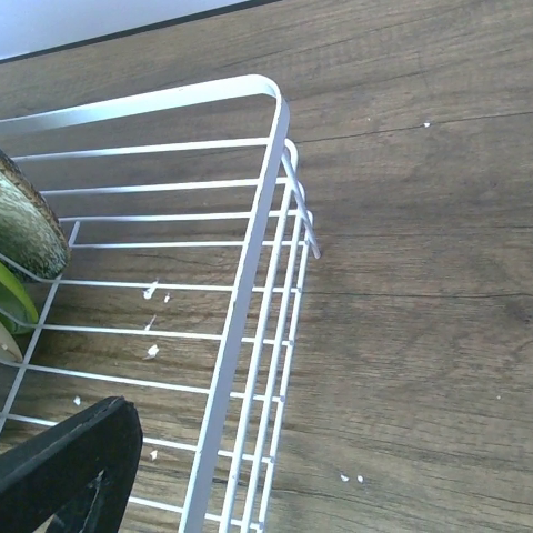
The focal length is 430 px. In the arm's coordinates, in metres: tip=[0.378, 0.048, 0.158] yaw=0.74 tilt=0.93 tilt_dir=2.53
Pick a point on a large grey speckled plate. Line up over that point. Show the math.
Large grey speckled plate: pixel (19, 224)
Spot straight below the gripper: (415, 455)
Error right in the picture: about -0.231 m
Error up in the picture: about 0.132 m
Picture right, in the arm's axes = (cos(yaw), sin(yaw)) = (cos(0.74), sin(0.74)) = (0.738, 0.674)
Picture up, in the arm's axes = (-sin(yaw), cos(yaw)) = (-0.674, 0.738)
Move = error right * picture right + error up * picture up = -0.231 * (0.738, 0.674) + 0.132 * (-0.674, 0.738) = (-0.259, -0.058) m
Target = tip + move = (0.378, 0.048) + (-0.259, -0.058) = (0.119, -0.010) m
Length of the move = sqrt((-0.259)^2 + (-0.058)^2) = 0.265 m
Lined up already (within 0.02 m)? 0.265 >= 0.02, so no
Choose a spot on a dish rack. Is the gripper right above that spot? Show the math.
Dish rack: pixel (199, 94)
Spot straight below the gripper: (415, 455)
Error right in the picture: about -0.074 m
Error up in the picture: about 0.147 m
Picture right, in the arm's axes = (cos(yaw), sin(yaw)) = (cos(0.74), sin(0.74)) = (0.738, 0.674)
Picture up, in the arm's axes = (-sin(yaw), cos(yaw)) = (-0.674, 0.738)
Move = error right * picture right + error up * picture up = -0.074 * (0.738, 0.674) + 0.147 * (-0.674, 0.738) = (-0.154, 0.059) m
Target = tip + move = (0.378, 0.048) + (-0.154, 0.059) = (0.224, 0.107) m
Length of the move = sqrt((-0.154)^2 + 0.059^2) = 0.165 m
Lined up (within 0.02 m)? 0.165 >= 0.02, so no
